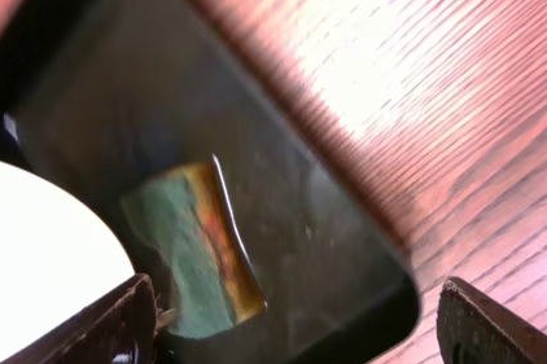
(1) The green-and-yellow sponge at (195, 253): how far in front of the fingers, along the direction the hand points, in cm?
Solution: Approx. 11.7 cm.
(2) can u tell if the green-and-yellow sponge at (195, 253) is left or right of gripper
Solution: Should be left.
